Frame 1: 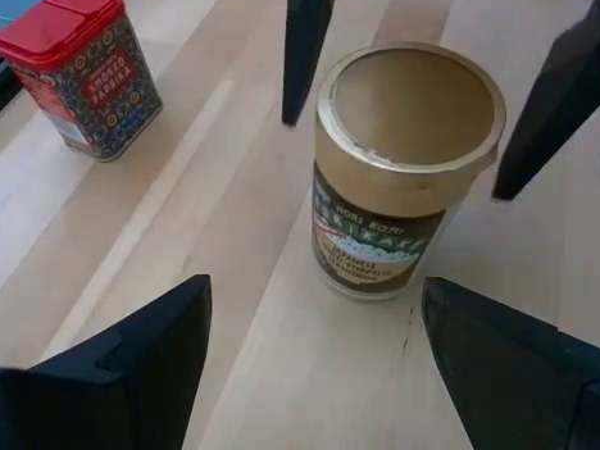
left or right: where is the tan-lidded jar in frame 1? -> Right
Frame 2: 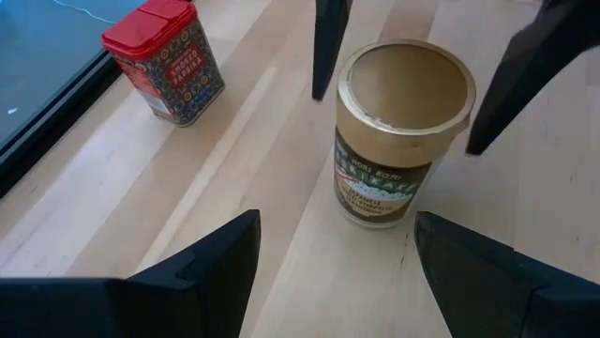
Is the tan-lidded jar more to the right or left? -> Right
